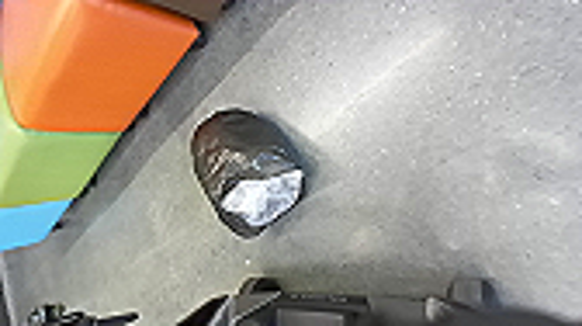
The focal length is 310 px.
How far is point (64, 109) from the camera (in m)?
1.01
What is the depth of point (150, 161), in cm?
136.4
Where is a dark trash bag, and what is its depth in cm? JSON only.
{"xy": [237, 157], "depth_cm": 79.1}
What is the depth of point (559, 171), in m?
0.59
